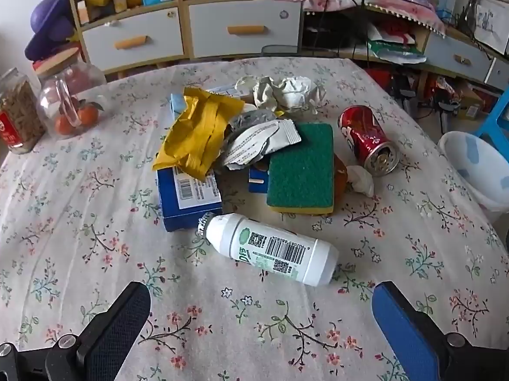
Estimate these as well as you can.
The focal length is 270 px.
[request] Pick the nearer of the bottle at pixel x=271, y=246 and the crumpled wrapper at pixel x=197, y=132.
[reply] bottle
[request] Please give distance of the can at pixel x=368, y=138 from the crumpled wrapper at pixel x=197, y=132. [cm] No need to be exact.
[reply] 18
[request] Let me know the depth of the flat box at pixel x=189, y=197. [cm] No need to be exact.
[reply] 23
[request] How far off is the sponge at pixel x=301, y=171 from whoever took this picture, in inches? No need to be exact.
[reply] 9
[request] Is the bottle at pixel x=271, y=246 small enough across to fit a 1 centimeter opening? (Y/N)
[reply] N.
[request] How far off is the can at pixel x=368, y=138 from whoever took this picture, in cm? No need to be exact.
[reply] 27
